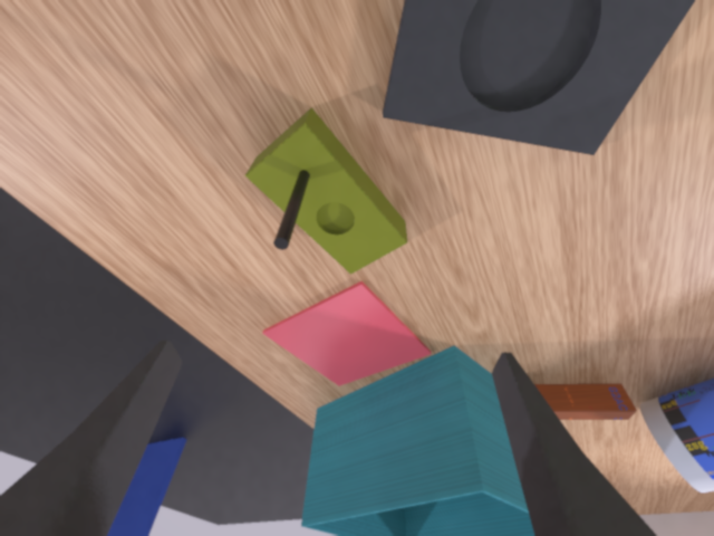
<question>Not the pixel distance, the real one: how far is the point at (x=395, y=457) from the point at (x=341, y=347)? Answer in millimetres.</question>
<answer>Approximately 87 millimetres</answer>
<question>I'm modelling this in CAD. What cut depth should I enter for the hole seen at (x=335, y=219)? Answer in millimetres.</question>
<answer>Approximately 4 millimetres</answer>
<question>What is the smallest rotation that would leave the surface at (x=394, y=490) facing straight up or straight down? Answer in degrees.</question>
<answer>Approximately 90°</answer>
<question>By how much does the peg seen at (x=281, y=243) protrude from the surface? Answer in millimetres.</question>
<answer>Approximately 49 millimetres</answer>
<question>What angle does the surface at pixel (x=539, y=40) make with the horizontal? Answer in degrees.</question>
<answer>Approximately 0°</answer>
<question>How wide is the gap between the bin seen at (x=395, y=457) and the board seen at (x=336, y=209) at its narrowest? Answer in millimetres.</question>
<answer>Approximately 120 millimetres</answer>
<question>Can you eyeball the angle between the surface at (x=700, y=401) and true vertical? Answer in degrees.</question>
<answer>Approximately 21°</answer>
